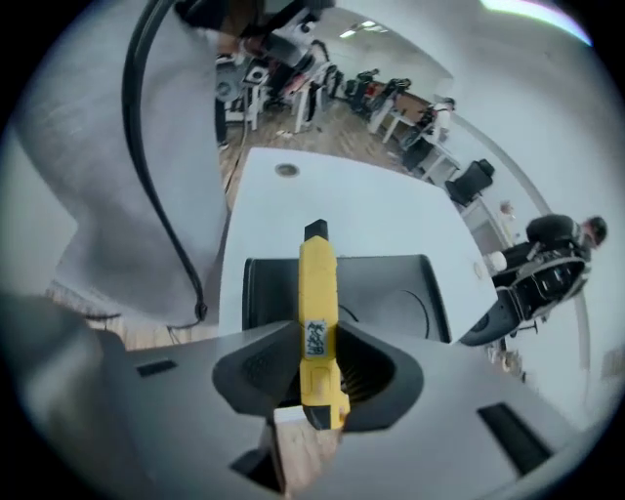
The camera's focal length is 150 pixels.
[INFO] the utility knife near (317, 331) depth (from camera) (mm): 99
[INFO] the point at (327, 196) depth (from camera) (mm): 343
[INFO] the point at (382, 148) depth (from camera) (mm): 2685
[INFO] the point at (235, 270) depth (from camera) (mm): 222
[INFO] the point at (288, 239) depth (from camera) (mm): 268
